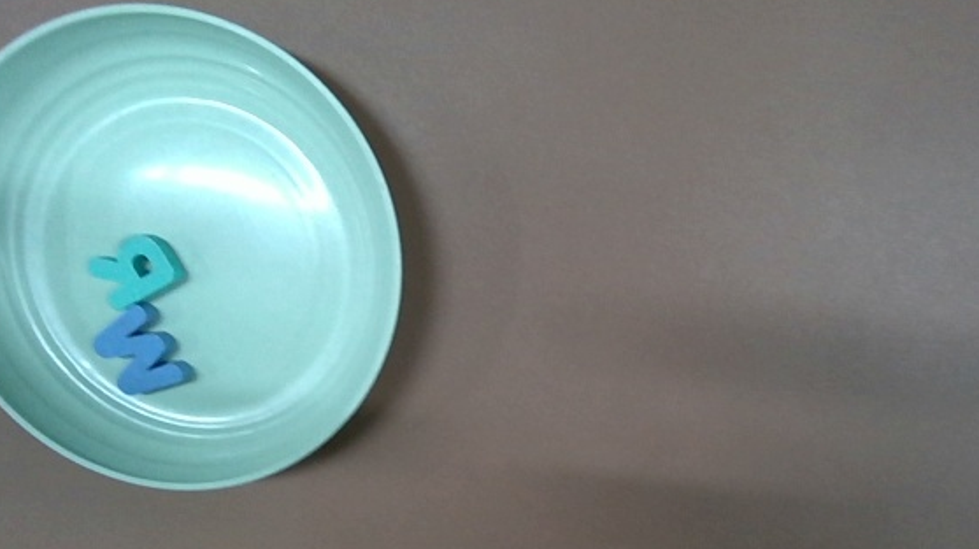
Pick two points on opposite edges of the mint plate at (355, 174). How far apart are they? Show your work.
Actual size ≈ 19.8 cm
Edge pixels: (189, 11), (189, 490)
Size in the image = 490 − 11 = 479 px
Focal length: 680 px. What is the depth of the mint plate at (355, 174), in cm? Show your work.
Distance = focal length × actual size / size in the image = 680 × 19.8 / 479 = 28.1 cm
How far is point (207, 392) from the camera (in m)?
0.313
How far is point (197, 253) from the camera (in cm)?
30.2
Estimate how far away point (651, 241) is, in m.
0.304
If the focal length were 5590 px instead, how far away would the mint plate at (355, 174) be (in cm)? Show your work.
Distance = focal length × actual size / size in the image = 5590 × 19.8 / 479 = 231.1 cm
